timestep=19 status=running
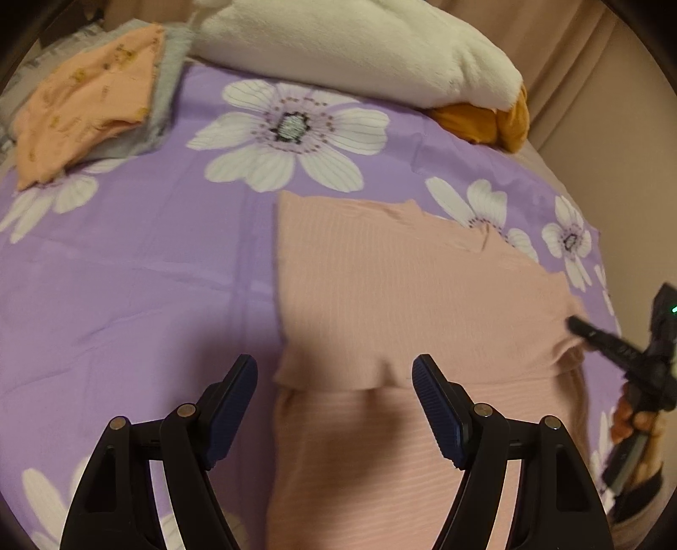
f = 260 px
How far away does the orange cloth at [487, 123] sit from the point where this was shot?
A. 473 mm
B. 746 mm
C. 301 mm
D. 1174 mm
C
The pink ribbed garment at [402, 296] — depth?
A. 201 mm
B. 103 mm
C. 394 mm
A
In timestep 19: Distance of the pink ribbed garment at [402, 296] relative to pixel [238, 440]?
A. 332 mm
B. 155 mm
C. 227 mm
B
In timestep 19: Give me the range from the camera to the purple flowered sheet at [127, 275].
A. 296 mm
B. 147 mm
B
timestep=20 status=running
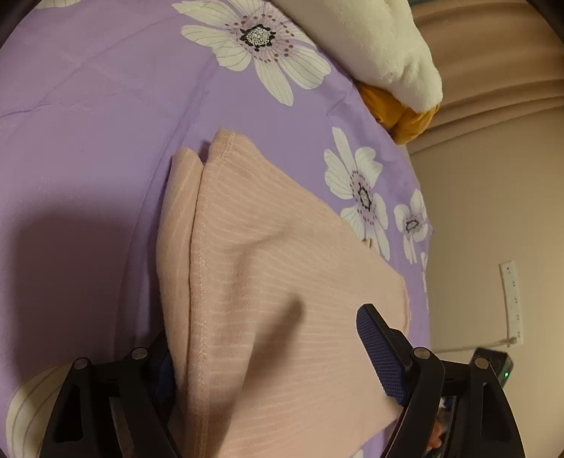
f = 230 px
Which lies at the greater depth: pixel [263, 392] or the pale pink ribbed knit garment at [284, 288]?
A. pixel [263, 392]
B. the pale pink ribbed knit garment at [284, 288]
B
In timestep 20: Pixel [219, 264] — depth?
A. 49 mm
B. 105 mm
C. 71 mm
B
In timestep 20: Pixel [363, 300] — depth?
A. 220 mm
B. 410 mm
A
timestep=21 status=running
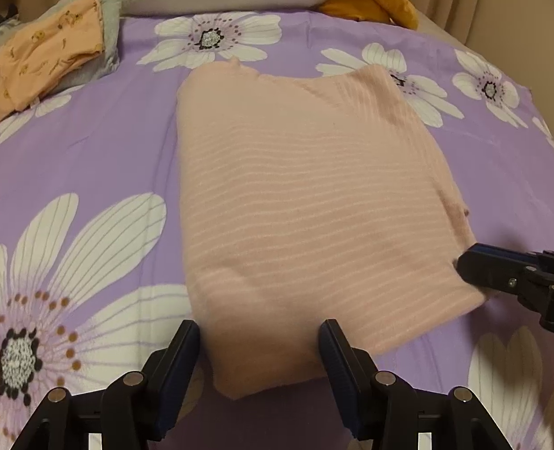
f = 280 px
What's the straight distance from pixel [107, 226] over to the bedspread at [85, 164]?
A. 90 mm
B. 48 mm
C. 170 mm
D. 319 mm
A
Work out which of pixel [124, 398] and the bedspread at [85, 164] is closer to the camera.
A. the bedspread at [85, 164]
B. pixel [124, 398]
B
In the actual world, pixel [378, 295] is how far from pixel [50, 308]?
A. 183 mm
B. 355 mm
A
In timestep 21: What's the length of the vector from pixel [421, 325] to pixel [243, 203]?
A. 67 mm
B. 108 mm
B
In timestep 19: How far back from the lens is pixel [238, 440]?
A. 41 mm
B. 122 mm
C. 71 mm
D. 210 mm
B
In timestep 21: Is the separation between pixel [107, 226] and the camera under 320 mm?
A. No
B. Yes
B
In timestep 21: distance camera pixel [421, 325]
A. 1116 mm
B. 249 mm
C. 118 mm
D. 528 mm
C
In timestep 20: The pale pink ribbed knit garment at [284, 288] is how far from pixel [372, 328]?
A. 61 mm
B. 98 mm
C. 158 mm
A
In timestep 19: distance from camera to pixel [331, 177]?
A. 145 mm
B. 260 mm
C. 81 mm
B
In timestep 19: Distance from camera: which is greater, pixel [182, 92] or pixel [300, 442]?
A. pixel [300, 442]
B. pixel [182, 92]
B
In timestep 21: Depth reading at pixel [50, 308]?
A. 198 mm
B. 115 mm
B
